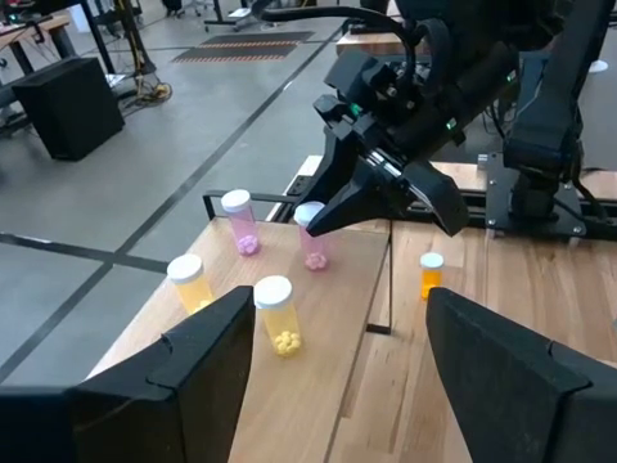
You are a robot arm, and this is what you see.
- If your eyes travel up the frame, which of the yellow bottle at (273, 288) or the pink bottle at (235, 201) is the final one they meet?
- the pink bottle
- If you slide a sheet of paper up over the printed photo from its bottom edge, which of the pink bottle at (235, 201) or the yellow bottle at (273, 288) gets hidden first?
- the yellow bottle
